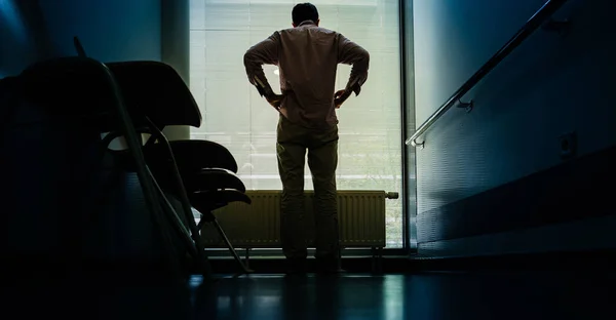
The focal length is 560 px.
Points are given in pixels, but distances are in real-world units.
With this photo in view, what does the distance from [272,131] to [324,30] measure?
1291 millimetres

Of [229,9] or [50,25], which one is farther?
[229,9]

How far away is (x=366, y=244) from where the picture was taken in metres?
3.98

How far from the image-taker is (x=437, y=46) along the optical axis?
357 centimetres

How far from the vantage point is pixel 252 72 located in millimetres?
3150

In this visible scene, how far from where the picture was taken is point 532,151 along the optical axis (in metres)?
2.05

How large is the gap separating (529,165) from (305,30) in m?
1.54

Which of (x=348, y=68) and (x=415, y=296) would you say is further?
(x=348, y=68)

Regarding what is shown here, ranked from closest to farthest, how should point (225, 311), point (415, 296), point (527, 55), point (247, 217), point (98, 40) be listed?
point (225, 311) → point (415, 296) → point (527, 55) → point (98, 40) → point (247, 217)

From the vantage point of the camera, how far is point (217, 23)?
4.39 metres

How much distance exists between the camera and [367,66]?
322cm

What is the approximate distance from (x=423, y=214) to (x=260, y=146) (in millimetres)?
1335

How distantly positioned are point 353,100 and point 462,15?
144 cm

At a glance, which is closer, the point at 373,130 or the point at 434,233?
the point at 434,233

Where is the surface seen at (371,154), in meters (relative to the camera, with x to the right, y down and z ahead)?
(0.49, -0.04, 4.35)

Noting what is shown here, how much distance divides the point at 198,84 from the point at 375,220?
1.69 meters

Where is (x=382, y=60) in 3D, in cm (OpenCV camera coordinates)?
(58, -78, 443)

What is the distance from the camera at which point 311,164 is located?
3.19 metres

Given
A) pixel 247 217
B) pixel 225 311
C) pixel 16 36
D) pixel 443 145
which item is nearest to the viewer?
pixel 225 311

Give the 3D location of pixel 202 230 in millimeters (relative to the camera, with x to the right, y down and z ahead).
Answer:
(-724, 484, 3885)

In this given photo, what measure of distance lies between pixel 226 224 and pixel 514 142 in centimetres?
219

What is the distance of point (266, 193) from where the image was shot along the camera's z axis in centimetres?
393

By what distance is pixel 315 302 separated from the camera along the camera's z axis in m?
1.08
